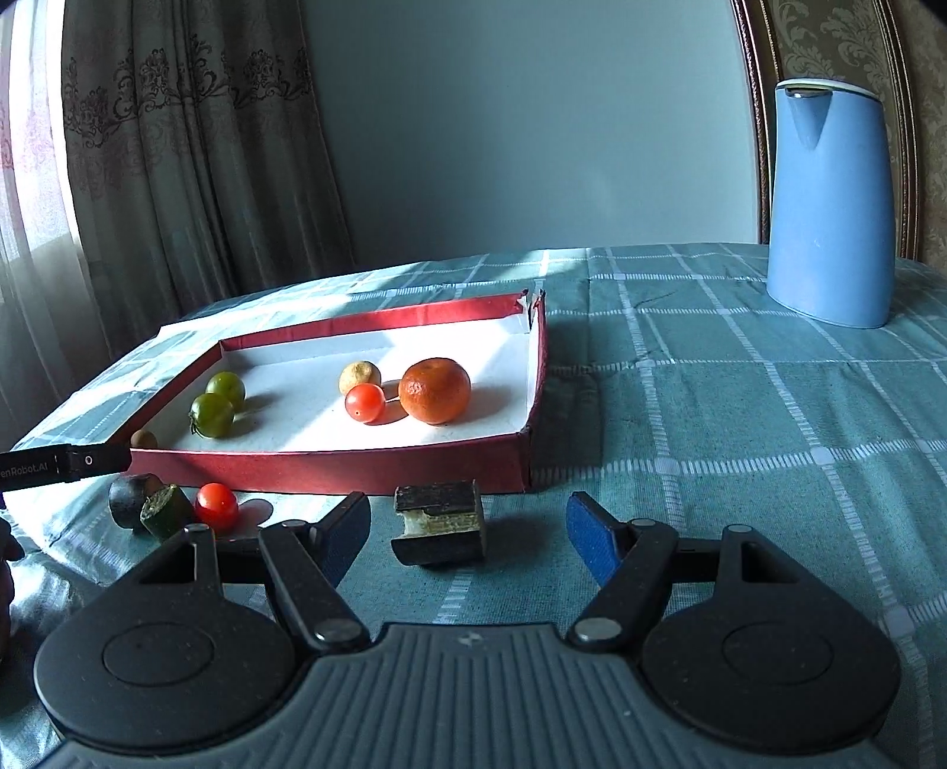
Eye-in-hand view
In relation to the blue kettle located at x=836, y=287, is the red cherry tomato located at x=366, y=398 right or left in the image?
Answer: left
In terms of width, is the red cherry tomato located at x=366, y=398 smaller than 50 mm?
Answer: yes
